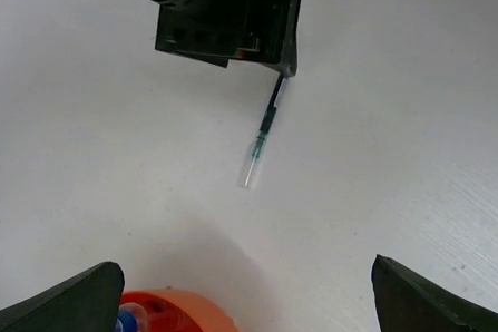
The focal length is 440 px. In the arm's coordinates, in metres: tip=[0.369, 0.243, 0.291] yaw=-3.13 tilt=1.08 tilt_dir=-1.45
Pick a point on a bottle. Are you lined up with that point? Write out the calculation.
Bottle: at (142, 323)
Where the gripper would land if lowered vertically: (319, 287)
Offset right in the image ≈ -0.115 m
Offset up in the image ≈ -0.026 m
Image right, in the arm's axes = (cos(yaw), sin(yaw)) = (cos(-3.13), sin(-3.13)) = (-1.000, -0.012)
Image up, in the arm's axes = (-sin(yaw), cos(yaw)) = (0.012, -1.000)
Move = offset right · image right + offset up · image up = -0.115 · (-1.000, -0.012) + (-0.026) · (0.012, -1.000) = (0.115, 0.027) m
Target = tip + move = (0.369, 0.243) + (0.115, 0.027) = (0.484, 0.270) m
Distance to move = √(0.115² + 0.027²) = 0.118 m
Lined up (within 0.02 m)? 0.118 ≥ 0.02, so no
